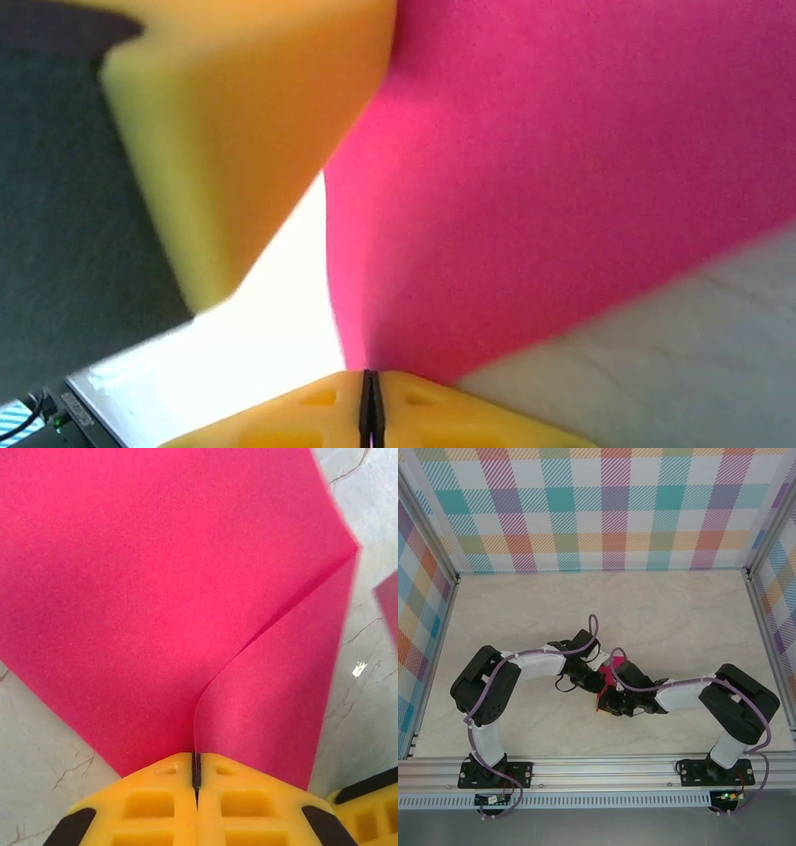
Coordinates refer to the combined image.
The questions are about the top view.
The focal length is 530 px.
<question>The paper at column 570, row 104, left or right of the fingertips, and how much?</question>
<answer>0.020 m to the right</answer>
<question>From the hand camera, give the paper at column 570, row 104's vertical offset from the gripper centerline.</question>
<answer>0.058 m up</answer>
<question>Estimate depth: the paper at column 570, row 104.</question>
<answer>0.053 m</answer>
